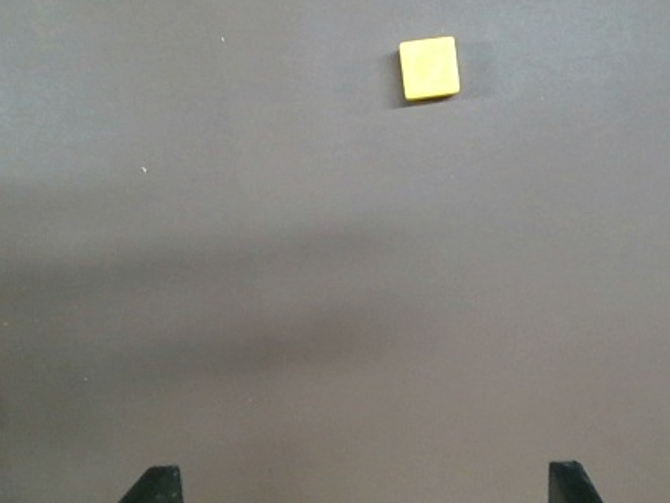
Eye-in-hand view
Next, the distance between pixel [151, 66] and pixel [230, 482]. (Unit: inches) Leave out the unit.
=> 17.6
Next, the distance between pixel [116, 238] and pixel [548, 102]. (Unit: inches) Leave out the unit.
=> 18.0
Next, the distance between pixel [468, 208] and pixel [574, 405]. (Unit: inches) Leave out the unit.
=> 9.4
Checking: how far is pixel [468, 208] from my camera right now? (Unit: inches) Leave out the unit.
=> 24.1
Which is nearest the camera out of pixel [370, 110] and pixel [230, 482]?
=> pixel [370, 110]
